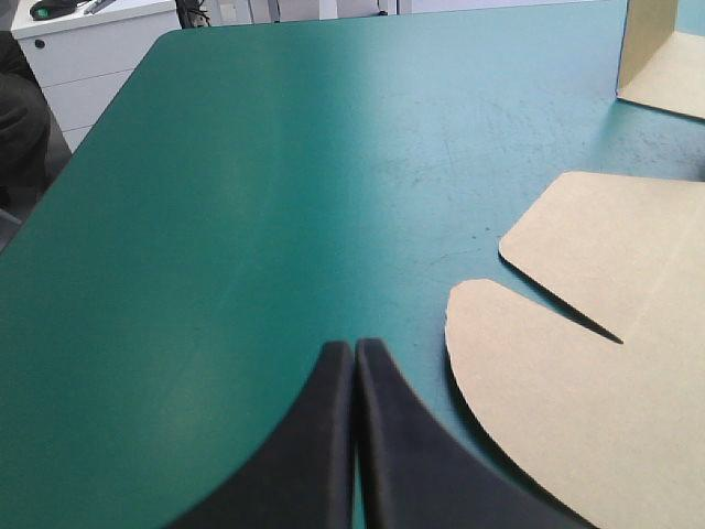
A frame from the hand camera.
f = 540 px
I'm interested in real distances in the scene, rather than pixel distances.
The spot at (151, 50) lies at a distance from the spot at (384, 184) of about 17 inches.
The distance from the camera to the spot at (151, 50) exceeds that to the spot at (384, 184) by 10 inches.
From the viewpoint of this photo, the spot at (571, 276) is 14 inches away.
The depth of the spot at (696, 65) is 22 inches.
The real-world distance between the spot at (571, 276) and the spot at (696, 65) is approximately 14 inches.
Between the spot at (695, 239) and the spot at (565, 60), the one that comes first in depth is the spot at (695, 239).
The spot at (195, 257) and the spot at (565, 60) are 18 inches apart.
